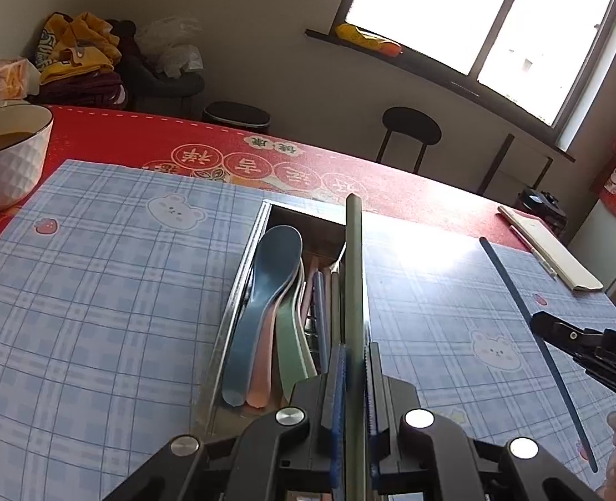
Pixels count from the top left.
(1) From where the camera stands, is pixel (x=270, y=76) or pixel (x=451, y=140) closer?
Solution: pixel (x=270, y=76)
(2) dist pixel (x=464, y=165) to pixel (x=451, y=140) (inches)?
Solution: 6.1 in
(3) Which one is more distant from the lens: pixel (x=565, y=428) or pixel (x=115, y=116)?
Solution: pixel (x=115, y=116)
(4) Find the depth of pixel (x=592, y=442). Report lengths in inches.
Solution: 8.4 in
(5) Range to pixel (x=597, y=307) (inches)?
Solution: 18.1 in
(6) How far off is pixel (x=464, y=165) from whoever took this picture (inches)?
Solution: 56.9 in
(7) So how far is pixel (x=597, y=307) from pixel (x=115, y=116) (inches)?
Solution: 36.5 in
